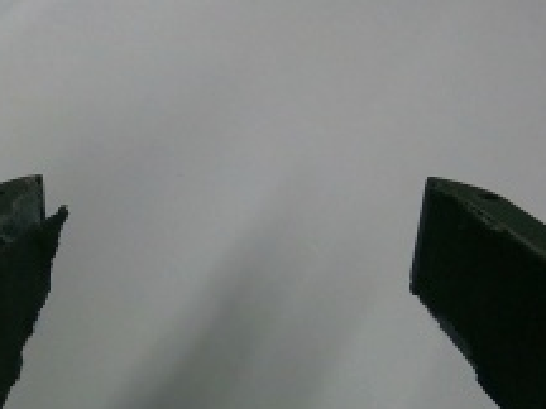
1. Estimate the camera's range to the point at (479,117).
22.9cm
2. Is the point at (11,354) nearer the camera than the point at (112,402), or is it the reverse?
the point at (11,354)
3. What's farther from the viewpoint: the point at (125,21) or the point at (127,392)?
the point at (125,21)
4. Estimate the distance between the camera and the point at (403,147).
21.5cm
